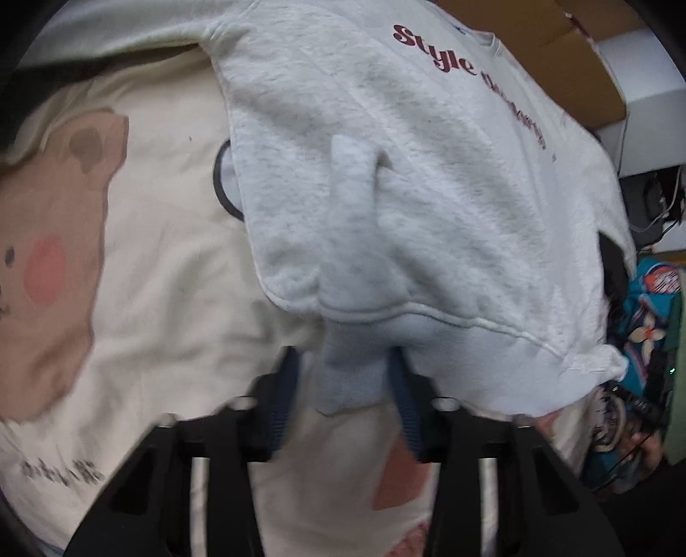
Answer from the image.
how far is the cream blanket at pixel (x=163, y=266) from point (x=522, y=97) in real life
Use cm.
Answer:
49.3
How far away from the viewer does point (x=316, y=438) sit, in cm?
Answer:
12.6
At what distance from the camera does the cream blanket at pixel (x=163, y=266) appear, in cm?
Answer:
9.6
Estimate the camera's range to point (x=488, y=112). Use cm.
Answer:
19.6
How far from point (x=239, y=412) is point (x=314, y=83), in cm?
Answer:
15.3
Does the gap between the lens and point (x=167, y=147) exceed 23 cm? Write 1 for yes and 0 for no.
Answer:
0
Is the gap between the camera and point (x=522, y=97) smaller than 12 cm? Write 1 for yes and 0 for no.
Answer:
0
